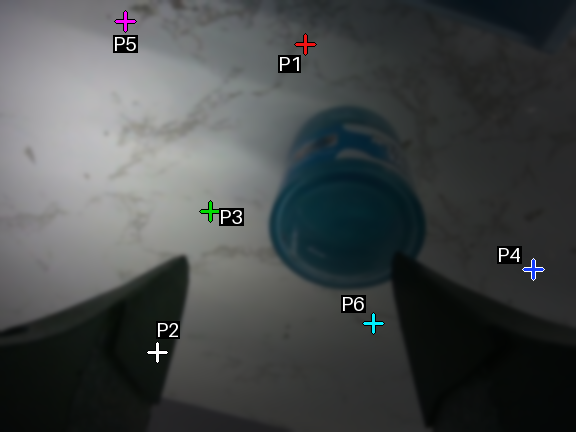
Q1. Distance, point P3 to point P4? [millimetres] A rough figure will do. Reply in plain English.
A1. The 3D distance between point P3 and point P4 comes to 217 millimetres.

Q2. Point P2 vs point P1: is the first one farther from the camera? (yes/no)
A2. no

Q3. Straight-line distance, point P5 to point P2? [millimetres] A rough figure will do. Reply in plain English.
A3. A straight line from point P5 to point P2 would be 160 millimetres long.

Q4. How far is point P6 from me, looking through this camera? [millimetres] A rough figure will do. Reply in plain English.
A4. Point P6 sits 281 millimetres from the camera.

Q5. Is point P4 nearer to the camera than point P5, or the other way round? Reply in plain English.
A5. Depth-wise, of point P5 and point P4, the nearer is point P5.

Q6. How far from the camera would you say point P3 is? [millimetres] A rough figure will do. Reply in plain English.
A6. From where the picture was taken, point P3 is about 237 millimetres away.

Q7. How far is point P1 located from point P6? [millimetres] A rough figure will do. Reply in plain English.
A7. A string stretched from point P1 to point P6 would measure 210 millimetres.

